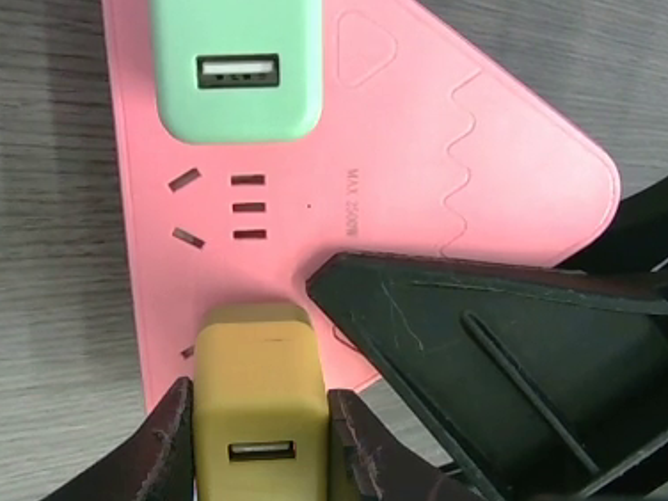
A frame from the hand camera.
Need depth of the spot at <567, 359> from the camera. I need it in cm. Approx. 16.8 centimetres
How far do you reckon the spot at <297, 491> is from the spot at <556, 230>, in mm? Approx. 86 millimetres
